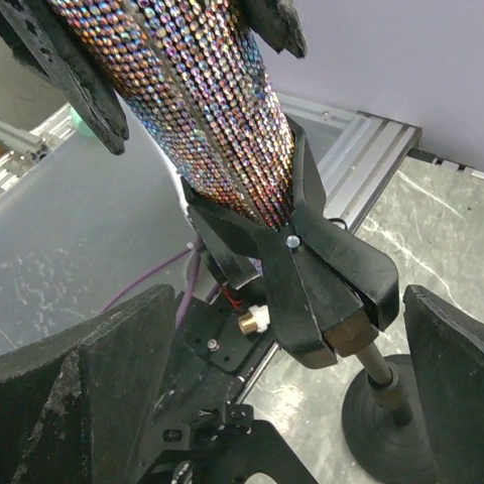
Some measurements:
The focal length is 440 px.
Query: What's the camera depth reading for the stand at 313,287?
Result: About 12.7 cm.
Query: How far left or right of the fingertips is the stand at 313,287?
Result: Just about 0.8 cm right.
